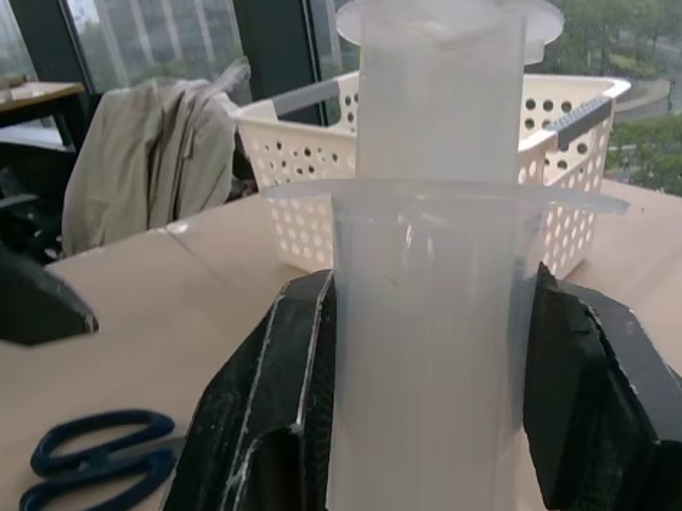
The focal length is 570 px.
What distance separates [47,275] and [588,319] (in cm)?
16.4

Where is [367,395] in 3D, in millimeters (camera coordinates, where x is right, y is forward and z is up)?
(4, 90, -22)

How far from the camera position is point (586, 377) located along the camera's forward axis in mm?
66

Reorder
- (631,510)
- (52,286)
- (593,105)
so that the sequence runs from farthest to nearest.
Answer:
(593,105)
(52,286)
(631,510)

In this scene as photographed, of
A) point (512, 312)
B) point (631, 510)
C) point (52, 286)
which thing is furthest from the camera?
point (52, 286)

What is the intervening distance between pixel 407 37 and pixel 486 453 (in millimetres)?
67

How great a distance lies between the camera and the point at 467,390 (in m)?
0.086

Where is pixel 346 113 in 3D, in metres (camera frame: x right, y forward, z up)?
(0.005, 0.486, 0.121)

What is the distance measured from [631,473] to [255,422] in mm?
40

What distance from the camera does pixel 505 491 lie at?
0.093 meters

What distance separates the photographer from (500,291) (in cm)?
8.3

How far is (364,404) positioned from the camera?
9.1 cm

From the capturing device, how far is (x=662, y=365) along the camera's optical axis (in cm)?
6.4

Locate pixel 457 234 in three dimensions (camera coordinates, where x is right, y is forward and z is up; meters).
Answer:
(0.017, 0.083, 0.003)

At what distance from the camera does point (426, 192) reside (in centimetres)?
8.3

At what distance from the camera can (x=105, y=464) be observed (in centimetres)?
28.9

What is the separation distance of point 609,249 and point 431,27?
359 millimetres

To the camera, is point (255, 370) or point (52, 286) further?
point (52, 286)

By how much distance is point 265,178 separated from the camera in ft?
1.383

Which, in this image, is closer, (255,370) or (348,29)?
(255,370)

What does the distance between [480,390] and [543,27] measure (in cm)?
5.9

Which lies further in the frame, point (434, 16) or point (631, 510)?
point (434, 16)
